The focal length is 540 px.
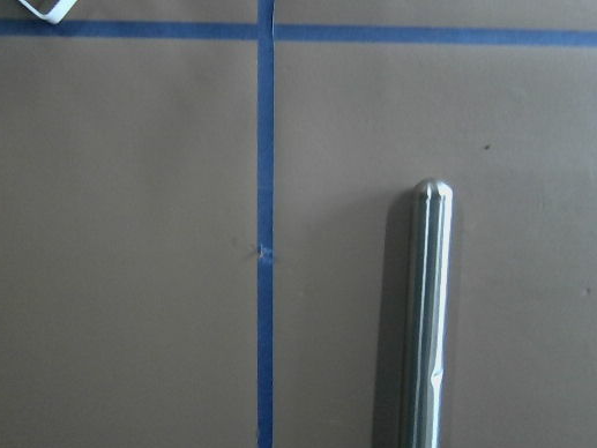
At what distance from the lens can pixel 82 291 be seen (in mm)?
324

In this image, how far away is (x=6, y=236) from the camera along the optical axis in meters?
0.32

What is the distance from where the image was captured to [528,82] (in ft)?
1.07

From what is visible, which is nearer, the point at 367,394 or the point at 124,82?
the point at 124,82

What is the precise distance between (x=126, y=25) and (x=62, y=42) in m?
0.04

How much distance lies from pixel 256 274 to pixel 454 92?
16.3 cm

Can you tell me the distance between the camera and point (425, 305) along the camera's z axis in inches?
13.03

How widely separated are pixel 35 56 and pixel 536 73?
0.977 ft

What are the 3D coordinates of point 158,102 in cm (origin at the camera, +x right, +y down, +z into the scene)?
(-8.2, -7.2, 31.3)

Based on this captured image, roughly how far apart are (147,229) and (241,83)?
0.341 ft

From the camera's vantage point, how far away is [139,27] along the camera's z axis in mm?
306

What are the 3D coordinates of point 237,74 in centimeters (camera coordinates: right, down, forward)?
(-3.6, -8.8, 31.4)

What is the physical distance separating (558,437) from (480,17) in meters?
0.27

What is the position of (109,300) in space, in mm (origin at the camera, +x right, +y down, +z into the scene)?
(-115, 47, 326)

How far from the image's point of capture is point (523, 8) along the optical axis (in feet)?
1.05

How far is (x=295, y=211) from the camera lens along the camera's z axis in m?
0.33

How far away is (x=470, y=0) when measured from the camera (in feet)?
1.04

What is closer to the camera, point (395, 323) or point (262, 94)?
point (262, 94)

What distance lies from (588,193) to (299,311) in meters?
0.20

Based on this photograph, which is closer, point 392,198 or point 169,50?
point 169,50

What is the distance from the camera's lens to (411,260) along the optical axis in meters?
0.33
